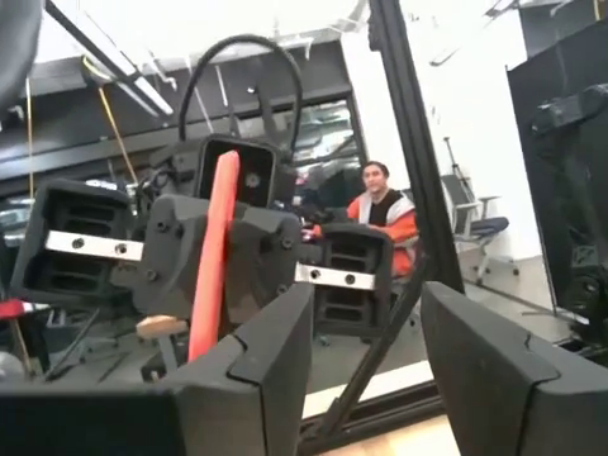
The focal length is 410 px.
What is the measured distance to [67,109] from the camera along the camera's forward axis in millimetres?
4415

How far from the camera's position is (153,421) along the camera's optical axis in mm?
36

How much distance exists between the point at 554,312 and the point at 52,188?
130.42 inches

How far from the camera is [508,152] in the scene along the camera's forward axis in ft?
11.819

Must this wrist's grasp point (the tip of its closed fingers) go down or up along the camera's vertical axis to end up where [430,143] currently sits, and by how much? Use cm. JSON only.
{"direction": "up", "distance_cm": 14.0}

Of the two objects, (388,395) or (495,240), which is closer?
(388,395)

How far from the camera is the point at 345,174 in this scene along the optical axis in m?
4.397

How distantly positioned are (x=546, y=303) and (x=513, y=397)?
3523mm

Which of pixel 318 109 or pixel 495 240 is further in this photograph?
pixel 318 109

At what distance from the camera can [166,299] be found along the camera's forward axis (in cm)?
18.8

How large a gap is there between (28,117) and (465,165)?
14.699 ft

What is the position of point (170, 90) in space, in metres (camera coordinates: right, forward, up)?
(-1.378, 4.362, 1.427)

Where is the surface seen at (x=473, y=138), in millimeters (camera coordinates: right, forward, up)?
(1652, 3897, 872)

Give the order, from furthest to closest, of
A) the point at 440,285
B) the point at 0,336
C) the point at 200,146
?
the point at 0,336 > the point at 200,146 > the point at 440,285

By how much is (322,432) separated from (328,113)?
4.343 metres

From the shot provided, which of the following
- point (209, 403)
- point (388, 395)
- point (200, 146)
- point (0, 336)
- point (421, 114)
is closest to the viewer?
point (209, 403)

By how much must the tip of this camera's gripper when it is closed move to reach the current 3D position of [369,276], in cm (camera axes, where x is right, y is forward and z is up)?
(2.0, 12.5, -0.8)

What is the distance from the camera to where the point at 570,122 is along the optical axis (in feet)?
1.837

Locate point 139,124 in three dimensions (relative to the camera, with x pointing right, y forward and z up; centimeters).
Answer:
(-171.4, 443.3, 108.5)

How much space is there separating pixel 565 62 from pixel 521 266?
1.999 meters

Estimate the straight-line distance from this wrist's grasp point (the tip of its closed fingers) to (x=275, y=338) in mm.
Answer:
42

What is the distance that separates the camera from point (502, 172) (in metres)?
3.708

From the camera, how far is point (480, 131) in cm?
381.6

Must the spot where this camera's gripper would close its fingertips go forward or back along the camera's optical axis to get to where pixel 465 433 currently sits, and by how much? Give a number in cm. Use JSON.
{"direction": "back", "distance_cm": 3.0}

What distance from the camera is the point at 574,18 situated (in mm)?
3758

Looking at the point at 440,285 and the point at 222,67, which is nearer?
the point at 440,285
